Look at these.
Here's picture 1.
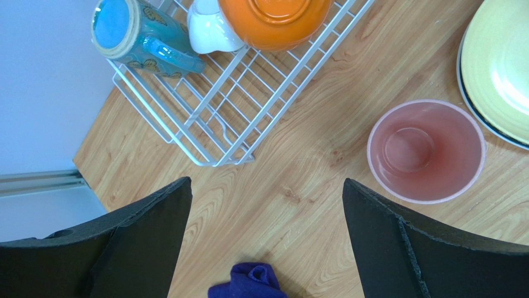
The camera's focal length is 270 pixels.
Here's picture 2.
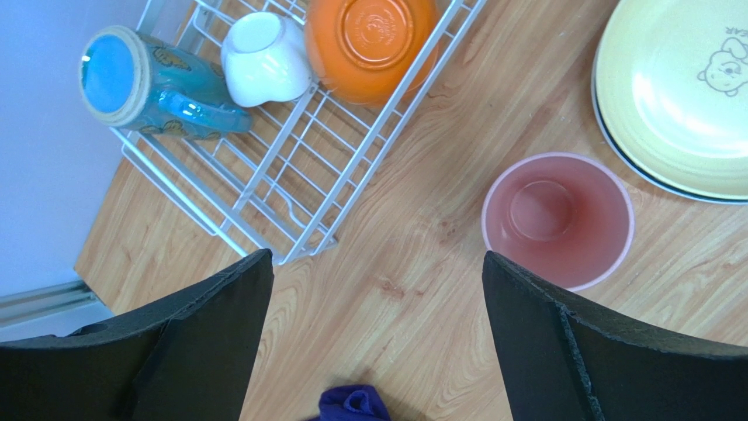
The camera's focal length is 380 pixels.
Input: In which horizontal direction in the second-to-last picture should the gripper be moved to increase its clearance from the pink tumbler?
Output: left
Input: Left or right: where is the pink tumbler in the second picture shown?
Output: right
